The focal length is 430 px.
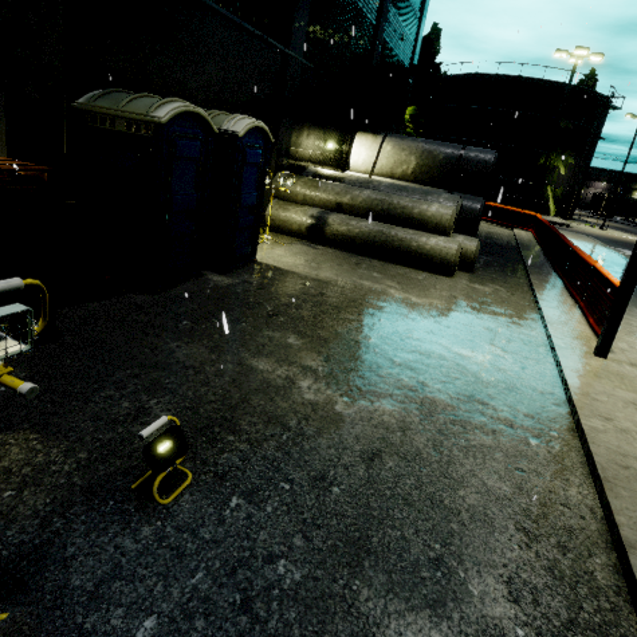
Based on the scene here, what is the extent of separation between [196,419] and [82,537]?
142 centimetres

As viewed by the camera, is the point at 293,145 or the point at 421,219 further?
the point at 293,145

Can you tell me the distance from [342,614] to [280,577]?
0.45m

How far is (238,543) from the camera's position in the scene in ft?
10.3

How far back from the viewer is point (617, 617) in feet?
10.0

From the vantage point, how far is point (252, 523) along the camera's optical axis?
330cm

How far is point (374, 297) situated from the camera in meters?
8.72

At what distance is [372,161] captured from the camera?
1681 cm

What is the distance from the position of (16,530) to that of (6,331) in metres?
1.71

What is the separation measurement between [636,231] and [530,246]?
40.3 meters

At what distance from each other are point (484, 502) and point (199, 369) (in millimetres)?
3273

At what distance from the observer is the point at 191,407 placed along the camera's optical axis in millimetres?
4445

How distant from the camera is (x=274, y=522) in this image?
3.33 m

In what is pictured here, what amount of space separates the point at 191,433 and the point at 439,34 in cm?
4981

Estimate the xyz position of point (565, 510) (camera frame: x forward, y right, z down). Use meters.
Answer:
(3.92, 2.21, 1.70)

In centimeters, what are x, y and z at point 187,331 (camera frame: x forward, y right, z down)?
(595, -178, 16)

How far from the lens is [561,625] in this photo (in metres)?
2.94

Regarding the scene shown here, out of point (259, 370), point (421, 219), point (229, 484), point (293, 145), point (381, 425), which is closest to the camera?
point (229, 484)

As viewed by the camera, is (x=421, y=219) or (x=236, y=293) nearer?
(x=236, y=293)

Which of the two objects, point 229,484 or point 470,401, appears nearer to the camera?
point 229,484

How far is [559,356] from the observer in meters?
6.96

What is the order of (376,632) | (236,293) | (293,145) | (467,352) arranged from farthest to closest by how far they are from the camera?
(293,145)
(236,293)
(467,352)
(376,632)

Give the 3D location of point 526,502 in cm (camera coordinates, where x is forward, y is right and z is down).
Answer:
(394, 187, 163)
